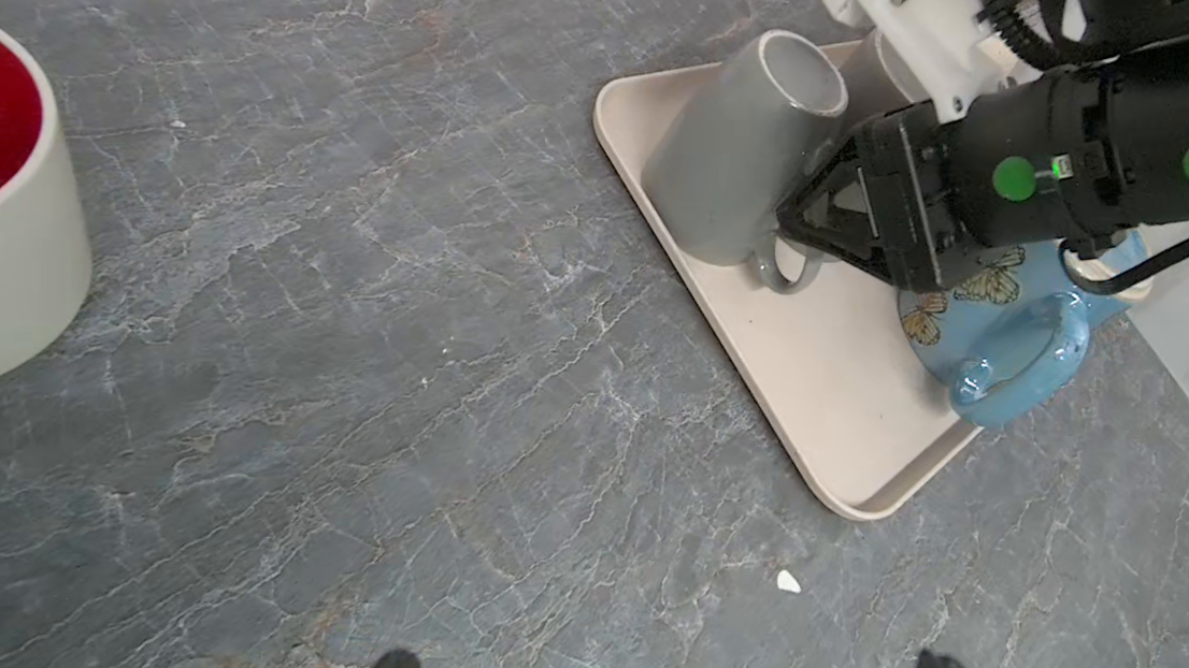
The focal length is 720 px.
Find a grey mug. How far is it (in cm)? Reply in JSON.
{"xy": [725, 162], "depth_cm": 35.6}
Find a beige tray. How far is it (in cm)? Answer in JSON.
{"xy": [837, 396], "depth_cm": 39.6}
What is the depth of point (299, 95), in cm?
33.8
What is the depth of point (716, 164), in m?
0.360
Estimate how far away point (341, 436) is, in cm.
27.3
